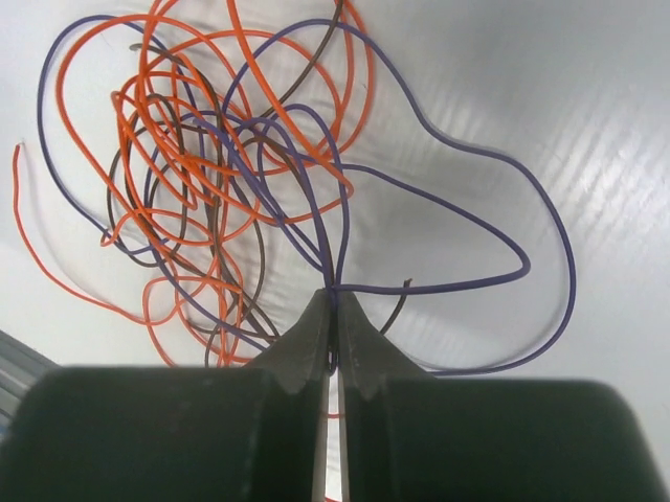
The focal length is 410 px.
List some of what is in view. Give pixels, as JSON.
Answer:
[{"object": "purple strand", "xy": [440, 286]}]

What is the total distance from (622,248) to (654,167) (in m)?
0.028

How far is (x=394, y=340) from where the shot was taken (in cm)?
18.3

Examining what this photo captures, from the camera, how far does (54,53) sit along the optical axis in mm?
201

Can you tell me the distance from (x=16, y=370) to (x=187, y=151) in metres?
0.234

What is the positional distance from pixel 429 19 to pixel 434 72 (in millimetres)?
18

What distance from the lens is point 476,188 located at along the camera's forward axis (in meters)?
0.154

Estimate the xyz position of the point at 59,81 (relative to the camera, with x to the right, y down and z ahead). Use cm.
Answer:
(-14.0, -8.5, 20.1)

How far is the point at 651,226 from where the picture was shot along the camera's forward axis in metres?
0.139

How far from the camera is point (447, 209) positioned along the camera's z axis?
159 millimetres

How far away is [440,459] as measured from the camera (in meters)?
0.029

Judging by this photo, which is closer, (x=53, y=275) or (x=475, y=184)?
(x=475, y=184)

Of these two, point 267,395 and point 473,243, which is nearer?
point 267,395

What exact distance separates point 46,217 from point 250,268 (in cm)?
13.7

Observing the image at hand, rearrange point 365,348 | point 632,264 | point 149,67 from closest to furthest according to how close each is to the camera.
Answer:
point 365,348, point 632,264, point 149,67

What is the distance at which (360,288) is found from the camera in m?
0.168

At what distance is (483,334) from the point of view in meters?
0.169

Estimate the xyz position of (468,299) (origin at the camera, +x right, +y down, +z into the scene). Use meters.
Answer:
(0.052, 0.019, 0.167)
